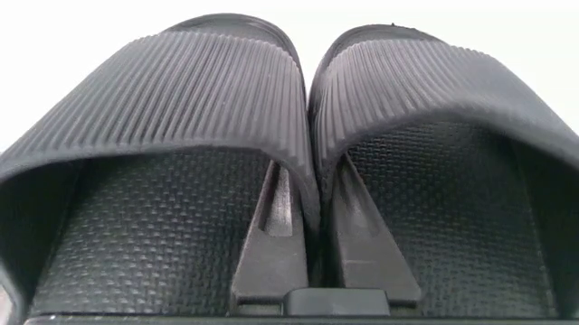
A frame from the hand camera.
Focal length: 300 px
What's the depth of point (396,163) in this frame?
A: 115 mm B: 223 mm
A
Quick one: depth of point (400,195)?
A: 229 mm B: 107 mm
B
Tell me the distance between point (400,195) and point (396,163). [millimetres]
14 mm
